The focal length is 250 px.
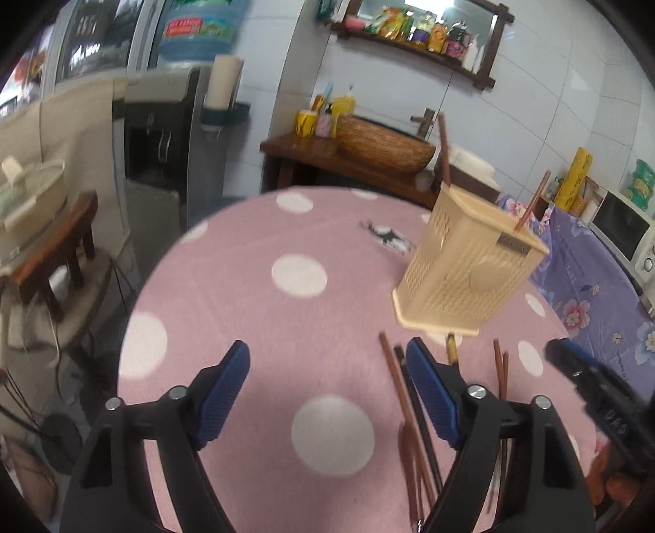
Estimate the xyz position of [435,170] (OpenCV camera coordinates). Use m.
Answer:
(0.371, -0.360, 0.759)

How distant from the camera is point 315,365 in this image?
0.21 meters

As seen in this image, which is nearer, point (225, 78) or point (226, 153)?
point (225, 78)

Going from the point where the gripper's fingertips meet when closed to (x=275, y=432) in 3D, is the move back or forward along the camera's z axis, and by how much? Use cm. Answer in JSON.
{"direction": "forward", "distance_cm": 3.0}

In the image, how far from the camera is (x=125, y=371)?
0.15m

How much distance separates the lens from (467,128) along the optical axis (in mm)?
902

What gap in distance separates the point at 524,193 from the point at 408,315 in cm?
129.1

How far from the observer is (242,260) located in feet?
0.97

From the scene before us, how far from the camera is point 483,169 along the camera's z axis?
1.993 feet

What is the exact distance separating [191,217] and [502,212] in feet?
2.88

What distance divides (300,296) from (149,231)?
2.811ft

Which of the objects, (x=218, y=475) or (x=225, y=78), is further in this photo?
(x=225, y=78)

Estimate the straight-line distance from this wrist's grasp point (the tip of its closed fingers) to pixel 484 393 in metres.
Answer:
0.08

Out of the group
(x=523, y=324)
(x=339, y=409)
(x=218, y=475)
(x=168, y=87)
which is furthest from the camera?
(x=168, y=87)

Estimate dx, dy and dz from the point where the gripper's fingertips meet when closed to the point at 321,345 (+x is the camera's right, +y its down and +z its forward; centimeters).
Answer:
(-0.6, 3.2, 10.3)

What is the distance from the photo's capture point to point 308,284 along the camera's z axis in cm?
29.1

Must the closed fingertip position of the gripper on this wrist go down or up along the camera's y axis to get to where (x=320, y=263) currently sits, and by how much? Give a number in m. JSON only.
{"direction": "up", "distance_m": 0.049}

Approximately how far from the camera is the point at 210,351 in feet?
0.64

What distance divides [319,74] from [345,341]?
1201 mm

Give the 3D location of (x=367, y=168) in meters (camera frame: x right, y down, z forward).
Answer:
(0.125, -0.340, 0.749)

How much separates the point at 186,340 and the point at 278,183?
75.1 centimetres

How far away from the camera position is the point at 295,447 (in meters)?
0.15

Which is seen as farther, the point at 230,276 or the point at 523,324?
the point at 523,324

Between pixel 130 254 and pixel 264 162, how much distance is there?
28.30 inches

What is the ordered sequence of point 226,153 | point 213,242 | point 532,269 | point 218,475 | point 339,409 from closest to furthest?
point 218,475
point 339,409
point 532,269
point 213,242
point 226,153

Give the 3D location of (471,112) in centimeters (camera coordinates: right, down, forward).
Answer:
(67.1, -75.7, 84.5)

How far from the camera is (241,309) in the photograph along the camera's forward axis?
0.24 meters
